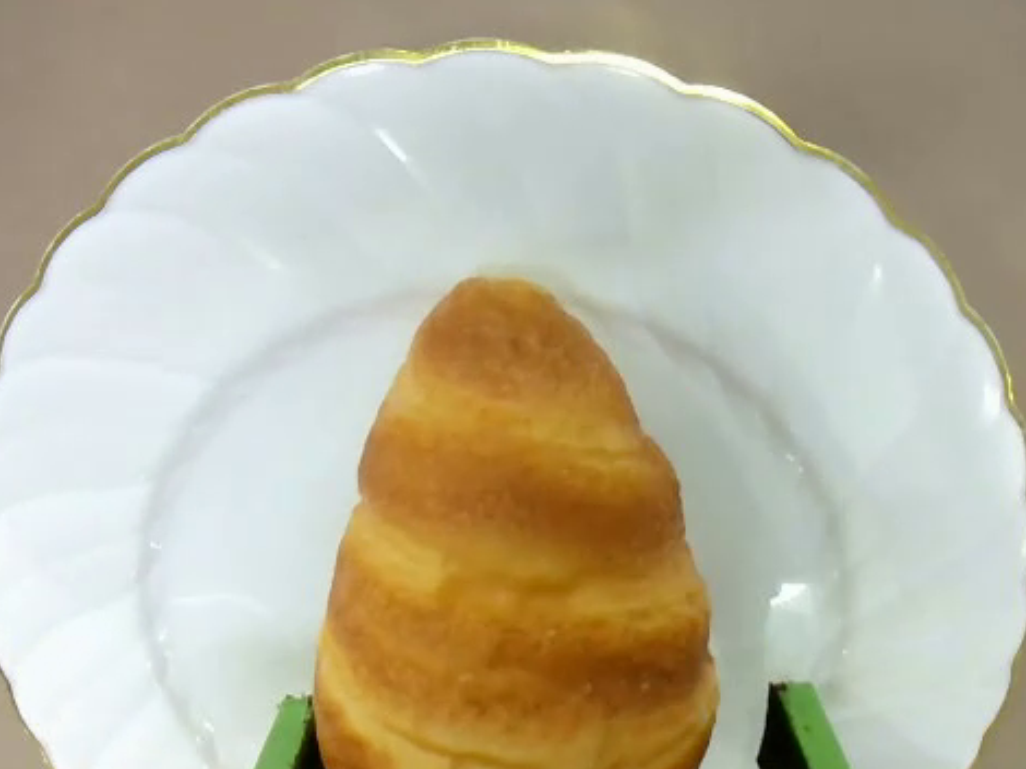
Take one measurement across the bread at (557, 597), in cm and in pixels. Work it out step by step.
True size ≈ 5.8 cm
Endpoints: (317, 661), (693, 561)
Apparent size = sqrt((693 - 317)^2 + (661 - 561)^2) = 389 px
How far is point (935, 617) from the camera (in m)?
0.137
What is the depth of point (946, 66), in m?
0.109
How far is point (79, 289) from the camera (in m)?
0.119
